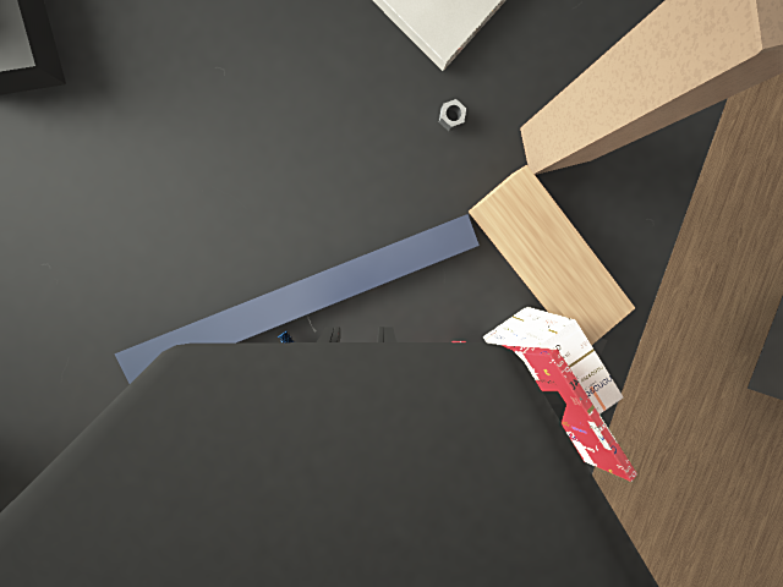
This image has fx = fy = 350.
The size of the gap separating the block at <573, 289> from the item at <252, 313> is 0.4 cm.
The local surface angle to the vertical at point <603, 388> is 90°.
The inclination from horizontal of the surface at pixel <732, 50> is 90°.
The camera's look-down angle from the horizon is 84°.
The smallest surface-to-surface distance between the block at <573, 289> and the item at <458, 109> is 4.9 cm.
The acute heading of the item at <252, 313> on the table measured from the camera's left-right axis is 22°.
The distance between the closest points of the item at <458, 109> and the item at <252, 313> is 6.0 cm.
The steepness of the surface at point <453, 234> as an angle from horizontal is 0°.
